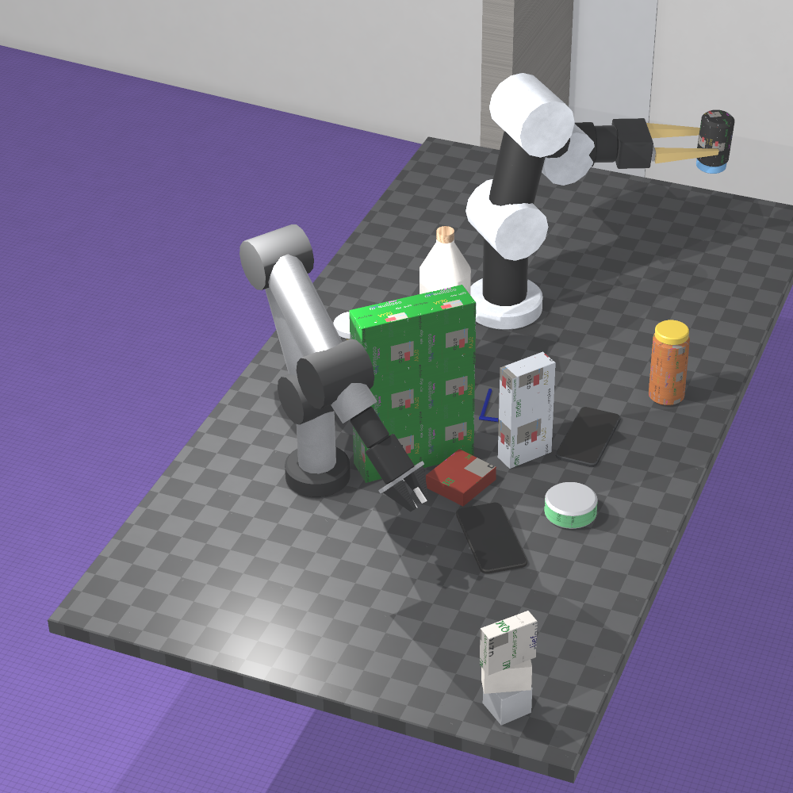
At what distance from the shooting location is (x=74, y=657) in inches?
166.14

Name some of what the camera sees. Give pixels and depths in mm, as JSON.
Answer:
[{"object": "can", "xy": [571, 505], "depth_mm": 3209}, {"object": "box", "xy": [461, 477], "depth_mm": 3279}]

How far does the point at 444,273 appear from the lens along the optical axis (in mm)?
3371

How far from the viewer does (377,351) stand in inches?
124.67

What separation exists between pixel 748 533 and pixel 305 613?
173.5 centimetres

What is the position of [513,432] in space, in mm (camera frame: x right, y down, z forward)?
(194, 60, 3298)

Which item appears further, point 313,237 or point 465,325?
point 313,237

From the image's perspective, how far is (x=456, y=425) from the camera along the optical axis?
3.318 m

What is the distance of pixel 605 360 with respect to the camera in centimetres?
358.9

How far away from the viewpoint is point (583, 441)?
338.7 centimetres

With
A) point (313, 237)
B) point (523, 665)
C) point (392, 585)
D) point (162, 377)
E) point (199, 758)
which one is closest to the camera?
point (523, 665)

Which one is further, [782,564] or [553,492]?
[782,564]

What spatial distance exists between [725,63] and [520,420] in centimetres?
237.1

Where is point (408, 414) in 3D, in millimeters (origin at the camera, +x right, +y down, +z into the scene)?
(20, 29, 3265)

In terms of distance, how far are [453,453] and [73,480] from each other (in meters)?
1.601

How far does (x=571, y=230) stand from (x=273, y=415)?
82.0cm

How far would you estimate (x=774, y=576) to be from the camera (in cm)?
440.2

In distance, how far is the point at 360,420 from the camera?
118.49 inches
